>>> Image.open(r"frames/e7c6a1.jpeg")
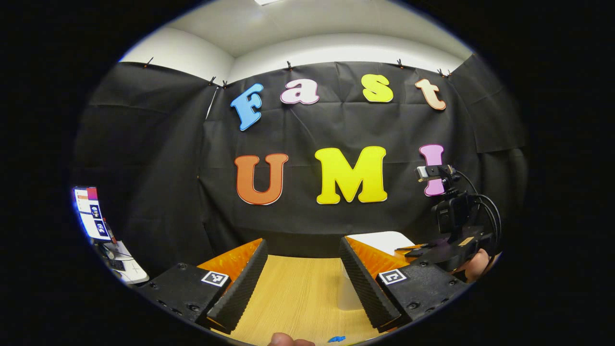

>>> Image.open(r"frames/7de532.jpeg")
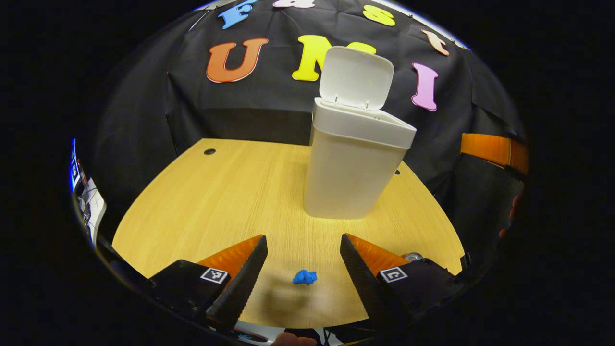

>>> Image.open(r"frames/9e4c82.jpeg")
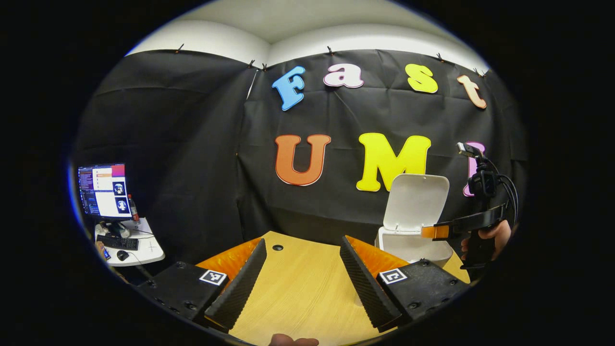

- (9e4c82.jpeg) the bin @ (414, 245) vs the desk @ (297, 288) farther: The desk.
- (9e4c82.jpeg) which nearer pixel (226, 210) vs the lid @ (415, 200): The lid @ (415, 200).
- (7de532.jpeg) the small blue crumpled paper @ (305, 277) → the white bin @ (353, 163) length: 24.5 cm.
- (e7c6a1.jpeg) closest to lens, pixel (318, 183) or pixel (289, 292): Pixel (289, 292).
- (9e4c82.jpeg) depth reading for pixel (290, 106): 78.6 cm.
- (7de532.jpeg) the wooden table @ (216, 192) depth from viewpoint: 36.8 cm.
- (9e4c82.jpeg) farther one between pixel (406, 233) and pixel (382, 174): Pixel (382, 174).
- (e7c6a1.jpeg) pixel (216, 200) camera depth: 74.1 cm.
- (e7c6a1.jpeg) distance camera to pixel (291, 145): 70.8 cm.
